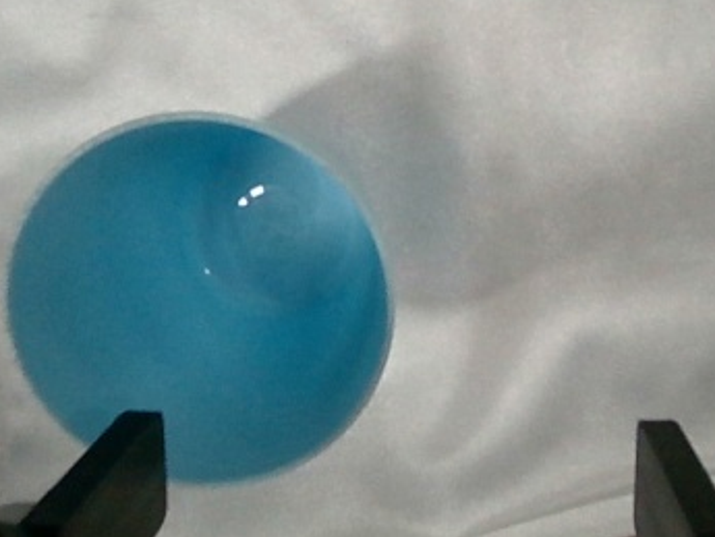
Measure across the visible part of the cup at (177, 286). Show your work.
Real size ≈ 7.9 cm
Edges: (24, 224), (381, 370)
Size in pixels = √((381 − 24)² + (370 − 224)²) = 386 px
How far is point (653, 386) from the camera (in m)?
0.24
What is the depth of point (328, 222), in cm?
23.7
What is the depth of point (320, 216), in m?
0.24
